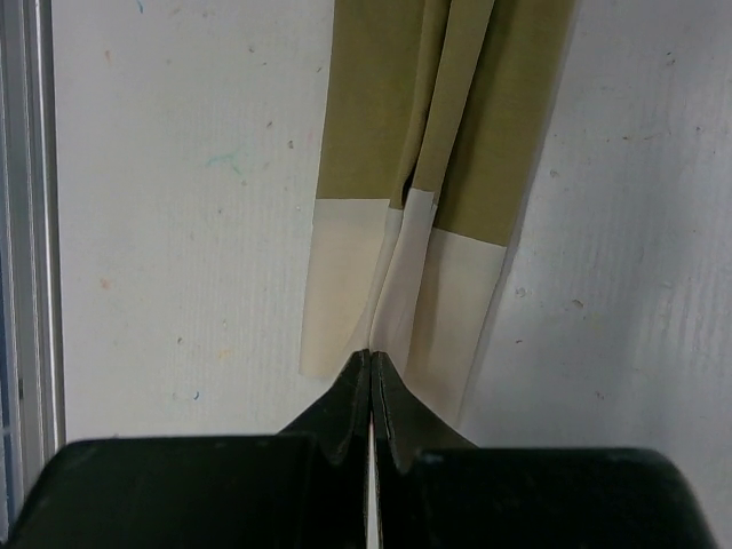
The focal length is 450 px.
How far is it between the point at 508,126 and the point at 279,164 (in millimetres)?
103

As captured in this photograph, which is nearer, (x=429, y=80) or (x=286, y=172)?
(x=429, y=80)

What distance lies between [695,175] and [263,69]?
17.6 centimetres

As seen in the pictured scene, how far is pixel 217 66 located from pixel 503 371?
0.632 ft

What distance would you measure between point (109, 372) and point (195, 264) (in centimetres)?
10.5

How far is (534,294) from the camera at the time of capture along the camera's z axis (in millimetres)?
157

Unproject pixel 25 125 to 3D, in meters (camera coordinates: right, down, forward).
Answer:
(-0.231, -0.103, 0.293)

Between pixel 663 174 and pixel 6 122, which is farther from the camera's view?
pixel 6 122

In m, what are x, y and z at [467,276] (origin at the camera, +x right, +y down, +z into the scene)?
(0.033, -0.002, 0.164)

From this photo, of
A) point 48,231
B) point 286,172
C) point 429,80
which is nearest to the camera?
point 429,80

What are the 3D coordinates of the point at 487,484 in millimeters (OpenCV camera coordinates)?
(8, 15, 33)

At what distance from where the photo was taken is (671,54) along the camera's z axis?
13.3cm

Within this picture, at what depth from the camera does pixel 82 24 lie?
26.5 centimetres

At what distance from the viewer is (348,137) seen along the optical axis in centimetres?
17.6

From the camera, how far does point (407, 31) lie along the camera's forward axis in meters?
0.162

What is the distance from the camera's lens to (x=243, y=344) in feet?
0.728

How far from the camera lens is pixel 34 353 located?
1.012ft

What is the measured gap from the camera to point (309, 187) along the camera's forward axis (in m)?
0.198

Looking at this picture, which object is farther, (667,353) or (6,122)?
(6,122)

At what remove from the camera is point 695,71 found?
0.430 feet

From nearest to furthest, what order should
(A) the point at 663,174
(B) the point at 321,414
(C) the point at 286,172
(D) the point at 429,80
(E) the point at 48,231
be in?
(B) the point at 321,414, (A) the point at 663,174, (D) the point at 429,80, (C) the point at 286,172, (E) the point at 48,231

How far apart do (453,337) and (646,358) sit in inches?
2.49
